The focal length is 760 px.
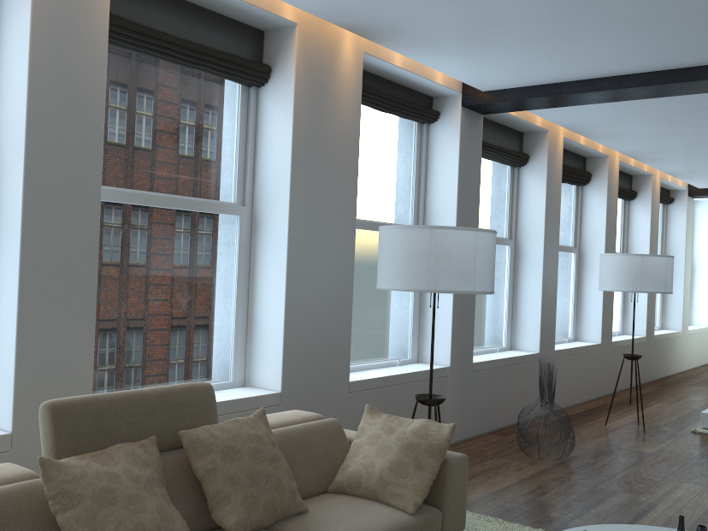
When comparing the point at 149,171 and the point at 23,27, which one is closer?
the point at 23,27

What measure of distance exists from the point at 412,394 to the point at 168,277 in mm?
2362

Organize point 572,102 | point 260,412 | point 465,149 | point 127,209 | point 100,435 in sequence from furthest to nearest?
1. point 465,149
2. point 572,102
3. point 127,209
4. point 260,412
5. point 100,435

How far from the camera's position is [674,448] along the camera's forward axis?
263 inches

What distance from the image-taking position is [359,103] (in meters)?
5.32

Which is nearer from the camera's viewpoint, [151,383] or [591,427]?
[151,383]

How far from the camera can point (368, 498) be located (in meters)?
3.55

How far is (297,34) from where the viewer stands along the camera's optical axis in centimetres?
479

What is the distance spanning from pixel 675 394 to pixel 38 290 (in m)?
8.69

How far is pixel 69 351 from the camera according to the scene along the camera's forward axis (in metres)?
3.61

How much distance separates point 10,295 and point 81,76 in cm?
108

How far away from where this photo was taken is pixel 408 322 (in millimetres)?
6508

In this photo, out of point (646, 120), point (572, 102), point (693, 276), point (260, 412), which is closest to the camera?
point (260, 412)

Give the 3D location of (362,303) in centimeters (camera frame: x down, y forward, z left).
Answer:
(30, 598, -7)

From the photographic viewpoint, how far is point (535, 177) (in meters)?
7.97

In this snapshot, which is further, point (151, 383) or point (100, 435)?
point (151, 383)

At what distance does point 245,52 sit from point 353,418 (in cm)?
259

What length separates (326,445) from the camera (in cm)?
376

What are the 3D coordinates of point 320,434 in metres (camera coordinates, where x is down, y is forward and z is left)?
(0.84, 3.77, 0.17)

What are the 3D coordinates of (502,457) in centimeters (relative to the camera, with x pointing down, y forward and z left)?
(155, 609, -119)

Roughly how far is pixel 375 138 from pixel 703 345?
390 inches

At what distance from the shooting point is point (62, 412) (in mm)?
2784

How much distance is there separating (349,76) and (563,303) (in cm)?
506
